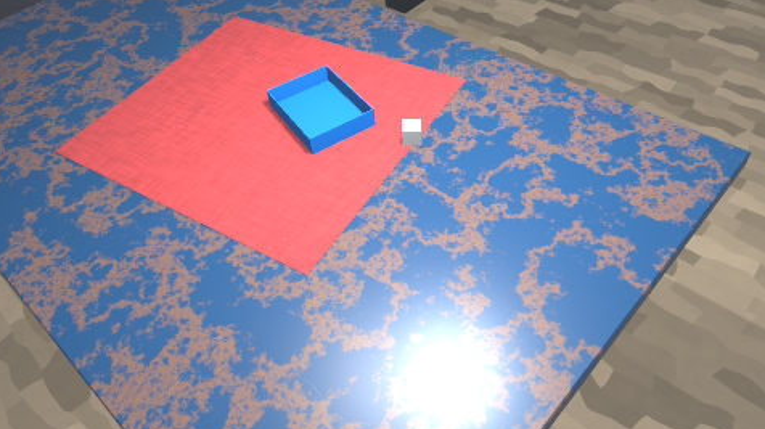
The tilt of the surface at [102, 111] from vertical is 89°.
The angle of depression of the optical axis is 48°.
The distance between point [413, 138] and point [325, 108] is 16.8 centimetres.
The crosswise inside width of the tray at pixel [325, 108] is 10.6 centimetres.
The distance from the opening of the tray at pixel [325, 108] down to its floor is 2.9 centimetres.
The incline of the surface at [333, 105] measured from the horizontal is 0°.
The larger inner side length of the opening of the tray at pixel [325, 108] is 14.3 centimetres.
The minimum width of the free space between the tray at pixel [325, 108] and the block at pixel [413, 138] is 4.7 centimetres.
